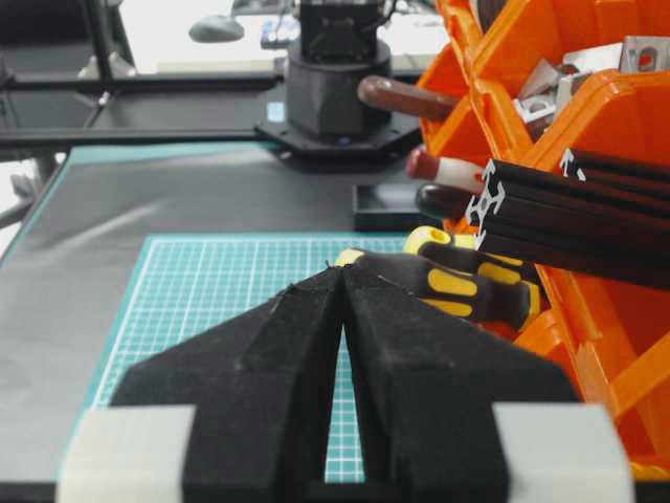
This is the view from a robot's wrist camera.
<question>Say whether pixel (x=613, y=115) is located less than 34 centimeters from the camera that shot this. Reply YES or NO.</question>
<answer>YES.</answer>
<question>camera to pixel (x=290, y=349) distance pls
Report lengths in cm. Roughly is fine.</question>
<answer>Maybe 9 centimeters.</answer>
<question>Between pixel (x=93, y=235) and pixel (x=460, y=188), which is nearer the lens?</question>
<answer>It looks like pixel (x=460, y=188) is nearer.</answer>
